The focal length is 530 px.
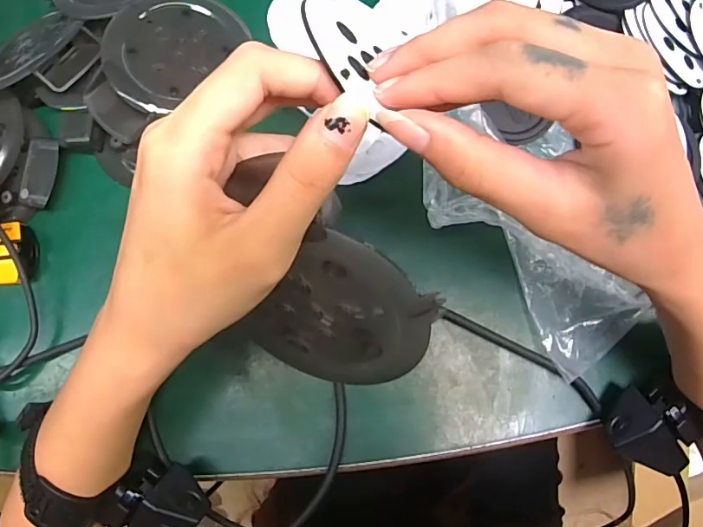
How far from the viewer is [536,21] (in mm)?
137

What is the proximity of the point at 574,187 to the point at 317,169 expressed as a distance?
0.078 m

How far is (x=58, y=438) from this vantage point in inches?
7.71

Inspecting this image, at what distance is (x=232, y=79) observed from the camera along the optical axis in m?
0.147

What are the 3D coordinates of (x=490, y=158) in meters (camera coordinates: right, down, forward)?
(0.041, -0.030, 0.151)

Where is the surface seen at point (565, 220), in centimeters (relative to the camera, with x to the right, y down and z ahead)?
(6.5, -1.3, 15.1)

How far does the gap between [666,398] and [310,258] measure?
0.212m

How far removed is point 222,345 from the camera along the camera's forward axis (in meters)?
0.283

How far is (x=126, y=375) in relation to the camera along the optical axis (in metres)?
0.175

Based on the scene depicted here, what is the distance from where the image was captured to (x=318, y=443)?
26.9 cm

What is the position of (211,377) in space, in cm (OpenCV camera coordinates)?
(-7.6, 6.4, 28.3)

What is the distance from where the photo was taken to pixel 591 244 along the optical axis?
0.155m

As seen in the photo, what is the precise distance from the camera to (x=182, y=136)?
146 millimetres

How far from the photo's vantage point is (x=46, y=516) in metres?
0.204
